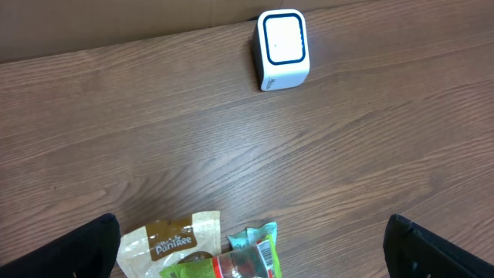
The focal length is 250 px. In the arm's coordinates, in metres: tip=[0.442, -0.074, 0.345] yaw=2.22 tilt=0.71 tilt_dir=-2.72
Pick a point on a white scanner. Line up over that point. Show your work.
White scanner: pixel (282, 47)
Where the gripper would land: (208, 205)
Offset right in the picture ≈ 0.113 m
Offset up in the picture ≈ 0.271 m
Picture right, in the arm's axes = (cos(yaw), sin(yaw)) = (cos(2.22), sin(2.22)) = (-0.605, 0.797)
Picture up, in the arm's axes = (-sin(yaw), cos(yaw)) = (-0.797, -0.605)
Move = offset right × picture right + offset up × picture up = 0.113 × (-0.605, 0.797) + 0.271 × (-0.797, -0.605) = (-0.284, -0.074) m
Target = tip + move = (0.442, -0.074) + (-0.284, -0.074) = (0.158, -0.148) m
Distance to move = √((-0.284)² + (-0.074)²) = 0.293 m
Already lined up (within 0.02 m)? 0.293 ≥ 0.02, so no
